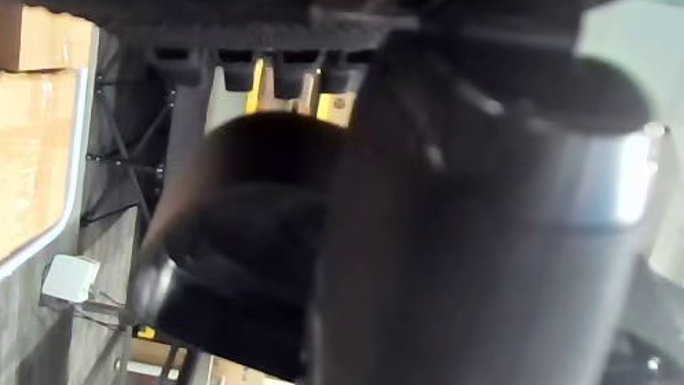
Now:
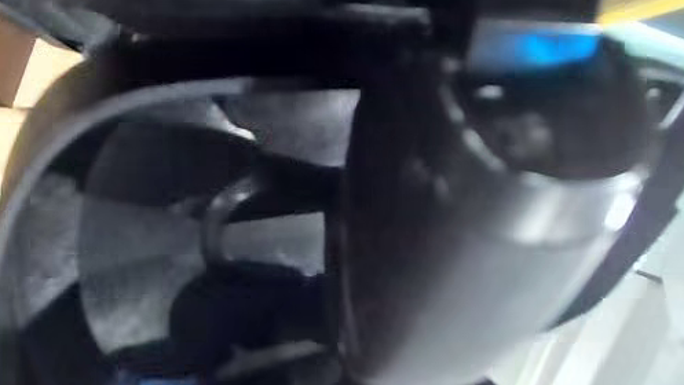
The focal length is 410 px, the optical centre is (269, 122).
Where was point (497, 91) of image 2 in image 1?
moved
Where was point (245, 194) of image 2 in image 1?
hidden
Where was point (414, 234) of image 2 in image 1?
on the gripper
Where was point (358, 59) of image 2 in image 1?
moved
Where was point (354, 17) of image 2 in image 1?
on the gripper
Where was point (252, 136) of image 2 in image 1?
out of view
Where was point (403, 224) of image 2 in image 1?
on the gripper
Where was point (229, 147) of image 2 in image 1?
out of view
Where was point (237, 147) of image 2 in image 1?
out of view
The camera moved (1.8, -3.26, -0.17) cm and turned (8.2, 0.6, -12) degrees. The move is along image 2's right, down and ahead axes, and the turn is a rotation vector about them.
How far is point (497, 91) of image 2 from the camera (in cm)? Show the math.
Match in image 1: it moved, so can't triangulate
Depth ≈ 5.5 cm
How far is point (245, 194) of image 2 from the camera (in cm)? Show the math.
Match in image 1: hidden, so can't triangulate
Depth ≈ 12.1 cm
